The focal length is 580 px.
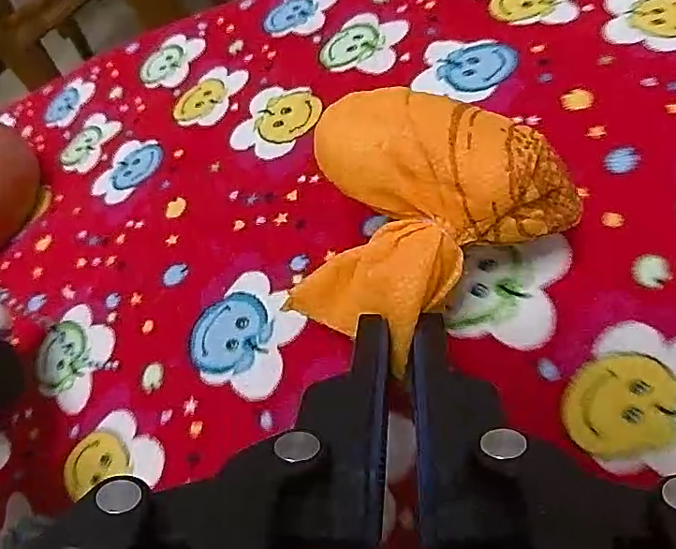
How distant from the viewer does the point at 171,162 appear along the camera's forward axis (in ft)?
0.742

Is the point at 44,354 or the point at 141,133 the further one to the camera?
the point at 141,133

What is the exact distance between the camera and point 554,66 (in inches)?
6.95

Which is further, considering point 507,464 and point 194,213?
point 194,213

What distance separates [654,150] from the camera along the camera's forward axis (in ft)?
0.476

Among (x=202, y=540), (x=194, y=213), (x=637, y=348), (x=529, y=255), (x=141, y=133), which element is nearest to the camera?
(x=202, y=540)

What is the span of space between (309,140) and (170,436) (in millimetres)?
110

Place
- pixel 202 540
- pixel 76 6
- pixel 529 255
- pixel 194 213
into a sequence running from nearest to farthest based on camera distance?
1. pixel 202 540
2. pixel 529 255
3. pixel 194 213
4. pixel 76 6

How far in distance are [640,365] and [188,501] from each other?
0.326 feet

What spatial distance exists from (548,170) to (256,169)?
110 mm

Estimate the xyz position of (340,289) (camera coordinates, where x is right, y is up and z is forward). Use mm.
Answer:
(1, -4, 138)

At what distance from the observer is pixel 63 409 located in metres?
0.179

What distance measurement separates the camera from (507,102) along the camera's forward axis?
0.573 feet

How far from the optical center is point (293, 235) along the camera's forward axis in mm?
180

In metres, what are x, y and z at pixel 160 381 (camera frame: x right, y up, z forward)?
(-0.054, -0.034, 0.170)

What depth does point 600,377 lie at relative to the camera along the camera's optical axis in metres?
0.122

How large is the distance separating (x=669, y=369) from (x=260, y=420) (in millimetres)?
102

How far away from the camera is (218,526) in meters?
0.069

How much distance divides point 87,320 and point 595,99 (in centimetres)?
18.9

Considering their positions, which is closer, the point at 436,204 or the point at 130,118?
the point at 436,204

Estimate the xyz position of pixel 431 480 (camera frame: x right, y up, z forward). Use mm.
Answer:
(13, -30, 81)

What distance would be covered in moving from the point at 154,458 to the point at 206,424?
0.020 metres

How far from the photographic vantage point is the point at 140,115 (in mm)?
260
